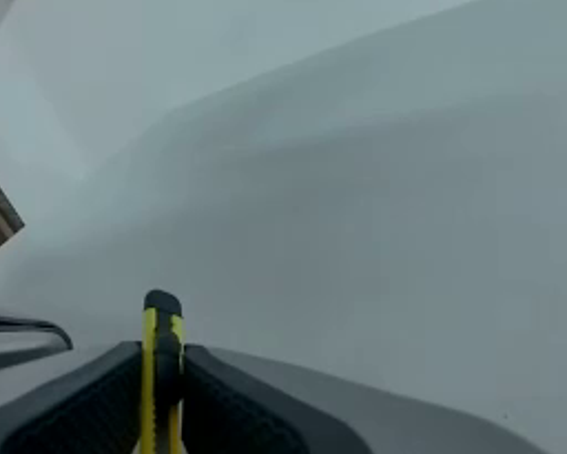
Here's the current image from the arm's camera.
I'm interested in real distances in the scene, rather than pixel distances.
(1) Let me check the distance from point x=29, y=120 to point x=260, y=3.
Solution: 973 millimeters
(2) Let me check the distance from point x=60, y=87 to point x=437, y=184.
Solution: 1151 millimeters
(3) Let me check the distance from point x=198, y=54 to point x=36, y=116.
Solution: 780 millimeters
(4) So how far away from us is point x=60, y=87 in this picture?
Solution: 878 millimeters
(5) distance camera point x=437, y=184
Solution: 191 millimeters
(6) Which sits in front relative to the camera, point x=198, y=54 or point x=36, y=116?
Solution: Point x=198, y=54
